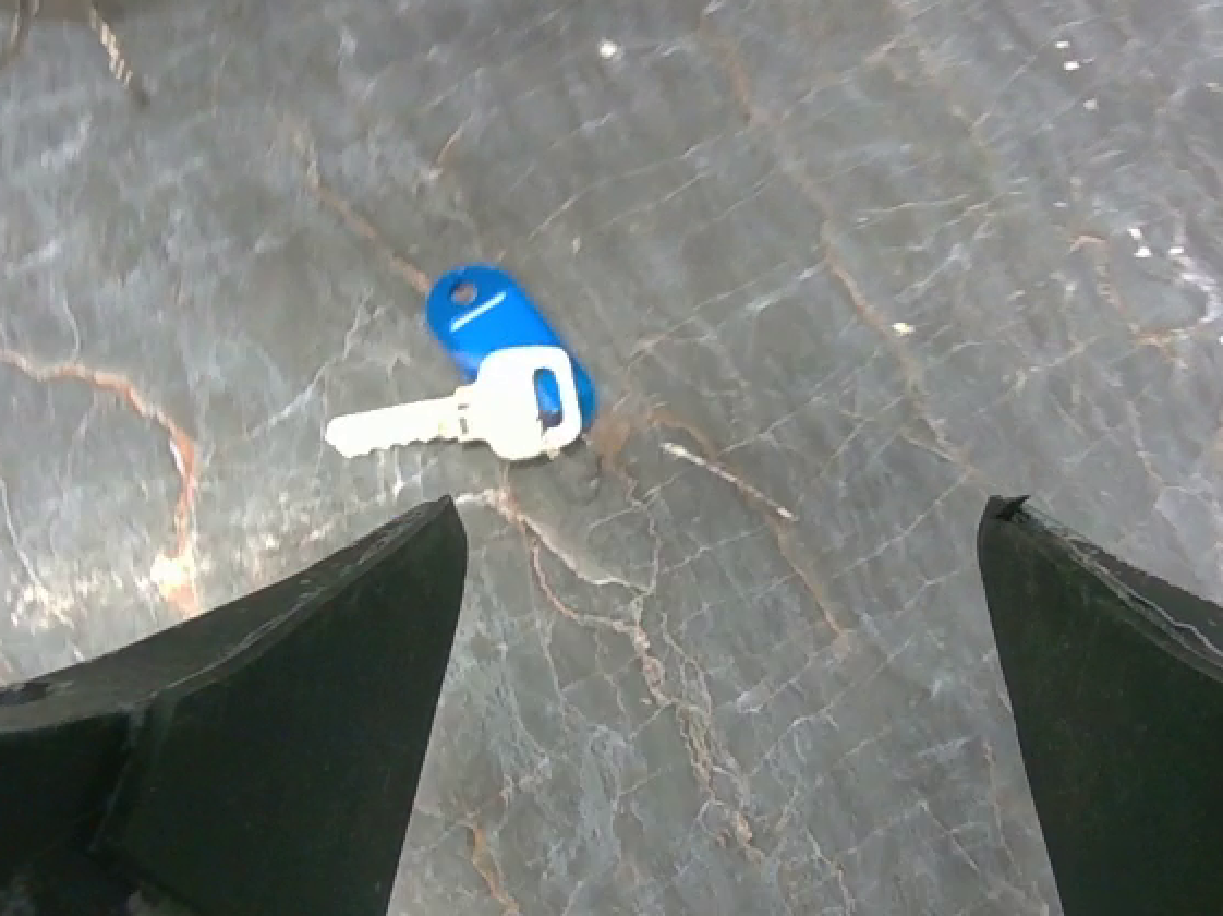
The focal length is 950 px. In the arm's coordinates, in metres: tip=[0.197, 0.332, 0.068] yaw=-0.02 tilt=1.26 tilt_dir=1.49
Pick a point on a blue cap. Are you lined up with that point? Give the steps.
Blue cap: pixel (482, 317)
Going straight down, the gripper lands at: (675, 586)
Offset right in the image ≈ -0.045 m
Offset up in the image ≈ 0.058 m
Image right, in the arm's axes = (cos(yaw), sin(yaw)) = (cos(-0.02), sin(-0.02)) = (1.000, -0.020)
Image up, in the arm's axes = (-sin(yaw), cos(yaw)) = (0.020, 1.000)
Move = offset right · image right + offset up · image up = -0.045 · (1.000, -0.020) + 0.058 · (0.020, 1.000) = (-0.044, 0.059) m
Goal = tip + move = (0.197, 0.332) + (-0.044, 0.059) = (0.153, 0.391) m
Distance to move = √((-0.044)² + 0.059²) = 0.074 m
Lined up (within 0.02 m)? 0.074 ≥ 0.02, so no
